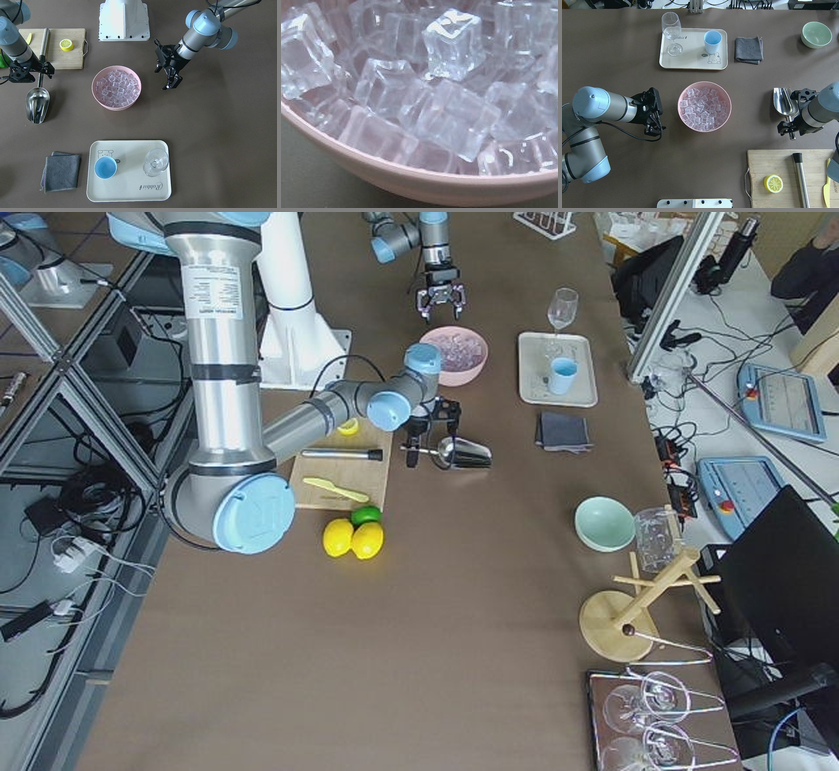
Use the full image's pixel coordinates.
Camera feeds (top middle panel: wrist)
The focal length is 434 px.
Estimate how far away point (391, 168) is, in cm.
13.5
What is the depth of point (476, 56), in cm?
21.0
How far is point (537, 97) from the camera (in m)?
0.187
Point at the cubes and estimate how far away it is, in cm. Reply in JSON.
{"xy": [468, 62], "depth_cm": 20.6}
